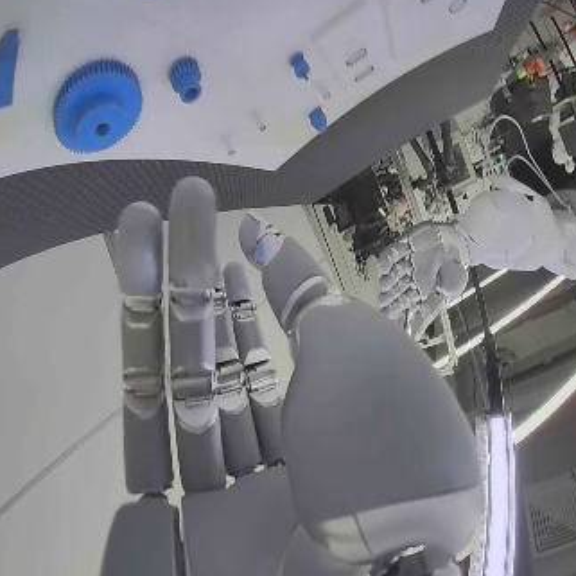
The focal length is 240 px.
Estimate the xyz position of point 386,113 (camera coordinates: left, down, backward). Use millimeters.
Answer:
(-182, -272, -403)

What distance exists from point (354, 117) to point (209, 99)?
274 millimetres

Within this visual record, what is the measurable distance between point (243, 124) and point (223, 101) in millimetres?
54

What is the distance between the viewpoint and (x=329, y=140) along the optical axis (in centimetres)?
42.7

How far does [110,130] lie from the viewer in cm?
13.4

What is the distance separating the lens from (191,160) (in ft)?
0.896

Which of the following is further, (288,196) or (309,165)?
(288,196)

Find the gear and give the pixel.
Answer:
[99,104]

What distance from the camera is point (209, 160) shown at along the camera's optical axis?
296mm

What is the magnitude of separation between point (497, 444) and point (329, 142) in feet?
2.454

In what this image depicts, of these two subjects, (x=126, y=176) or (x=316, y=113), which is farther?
(x=316, y=113)

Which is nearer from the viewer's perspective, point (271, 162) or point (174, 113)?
point (174, 113)

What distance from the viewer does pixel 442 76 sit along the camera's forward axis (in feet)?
1.026

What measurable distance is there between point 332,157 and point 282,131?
0.235m

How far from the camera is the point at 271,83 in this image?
218 mm

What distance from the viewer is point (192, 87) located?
151mm

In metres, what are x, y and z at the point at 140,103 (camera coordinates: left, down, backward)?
(0.106, -0.109, -0.142)

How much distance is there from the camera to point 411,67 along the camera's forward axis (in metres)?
0.265
